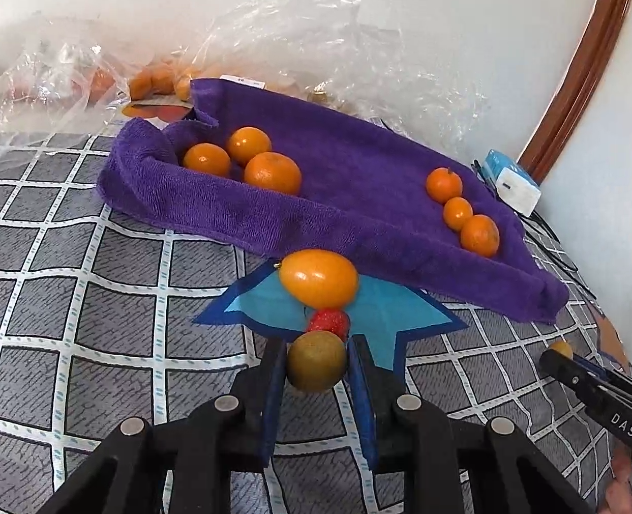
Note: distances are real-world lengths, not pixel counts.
The distance from the spot at pixel x=490, y=355 to the spot at pixel x=100, y=167 is 307 millimetres.
Measured from the camera, the spot at pixel x=459, y=94 is 372 millimetres away.
Measured from the camera, the spot at pixel x=248, y=91 is 292 millimetres away.
In the real scene, the spot at pixel x=88, y=221 and the spot at pixel x=248, y=91 are separated by 222 millimetres, point to point.
The spot at pixel x=88, y=221 has a depth from the camera of 142 millimetres.
By my estimate, the spot at pixel x=266, y=458 is 64 millimetres from the camera.
The distance between the lens and the spot at pixel x=100, y=167 is 179 millimetres.
